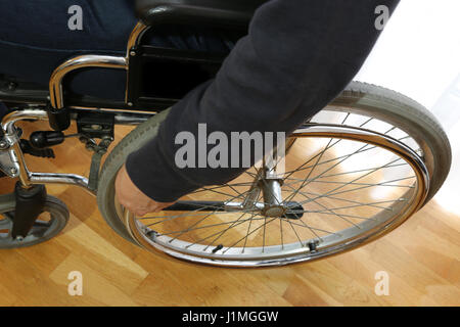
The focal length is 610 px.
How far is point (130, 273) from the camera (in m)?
1.222
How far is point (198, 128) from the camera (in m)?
0.722
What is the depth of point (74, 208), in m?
1.281
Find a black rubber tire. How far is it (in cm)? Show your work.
Location: (349, 97)
Opposite edges: (100, 174), (434, 119)
Span in pixels = sqrt((434 - 100)^2 + (174 - 119)^2) = 338 px
Real span ≈ 49.5 cm
Distance from the camera = focal length * real span / span in pixels = 610 * 49.5 / 338 = 89.3 cm
